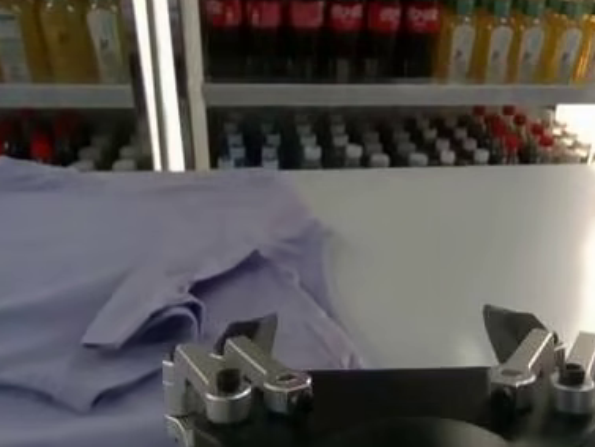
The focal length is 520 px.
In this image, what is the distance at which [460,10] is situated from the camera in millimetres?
911

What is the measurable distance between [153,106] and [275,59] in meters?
0.24

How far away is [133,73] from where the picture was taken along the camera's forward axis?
81.4 centimetres

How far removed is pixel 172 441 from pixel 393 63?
0.87m

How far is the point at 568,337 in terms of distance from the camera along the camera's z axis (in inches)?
10.83

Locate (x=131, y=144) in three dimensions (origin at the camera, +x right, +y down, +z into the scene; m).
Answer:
(-0.333, -0.162, 1.123)

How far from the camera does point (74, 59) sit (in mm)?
922

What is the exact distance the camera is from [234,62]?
0.94 m

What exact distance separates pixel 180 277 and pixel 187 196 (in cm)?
11.0

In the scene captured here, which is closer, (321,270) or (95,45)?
(321,270)

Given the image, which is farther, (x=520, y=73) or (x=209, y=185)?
(x=520, y=73)

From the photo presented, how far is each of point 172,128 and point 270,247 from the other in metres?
0.56

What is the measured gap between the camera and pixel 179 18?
0.80 metres

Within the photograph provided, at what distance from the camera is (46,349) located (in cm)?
27.4

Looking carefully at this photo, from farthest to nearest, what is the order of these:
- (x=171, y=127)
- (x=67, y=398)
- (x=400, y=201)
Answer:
(x=171, y=127), (x=400, y=201), (x=67, y=398)

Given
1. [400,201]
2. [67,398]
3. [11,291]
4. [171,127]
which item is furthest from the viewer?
[171,127]

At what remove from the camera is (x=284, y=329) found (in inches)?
11.27

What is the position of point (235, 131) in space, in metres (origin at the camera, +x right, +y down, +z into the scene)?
(-0.130, -0.200, 1.165)

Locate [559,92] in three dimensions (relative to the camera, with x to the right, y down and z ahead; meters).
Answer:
(0.516, -0.259, 0.965)

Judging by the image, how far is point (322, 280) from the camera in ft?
1.05

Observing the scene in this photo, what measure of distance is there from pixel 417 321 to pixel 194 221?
0.570 ft

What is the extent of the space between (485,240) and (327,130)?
808 millimetres
